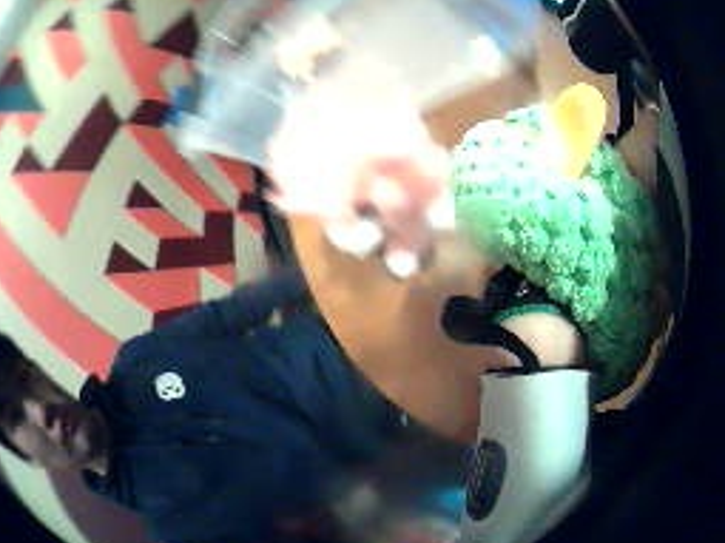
depth of pixel [317, 410] relative to pixel [299, 427], how much more
Use cm. Digits only.
Answer:
5.7
which is deeper pixel [203, 322] or pixel [172, 336]
Answer:
pixel [203, 322]
How far away does pixel [248, 348] sit from the point where this was shot in cm? Digits only.
Answer:
41.9
